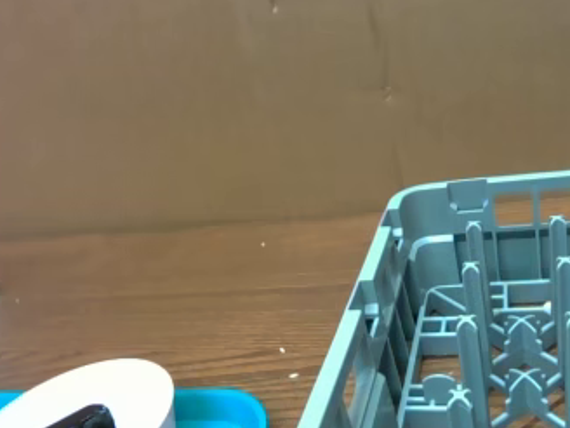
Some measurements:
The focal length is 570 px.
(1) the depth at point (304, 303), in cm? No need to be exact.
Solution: ~51 centimeters
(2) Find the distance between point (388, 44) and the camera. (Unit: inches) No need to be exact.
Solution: ~22 inches
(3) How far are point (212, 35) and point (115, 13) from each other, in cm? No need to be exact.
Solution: ~12 centimeters
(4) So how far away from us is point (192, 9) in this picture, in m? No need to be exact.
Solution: ~0.63 meters
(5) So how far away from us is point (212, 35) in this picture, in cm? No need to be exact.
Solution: ~63 centimeters
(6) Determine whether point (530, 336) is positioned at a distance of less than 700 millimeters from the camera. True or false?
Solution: True
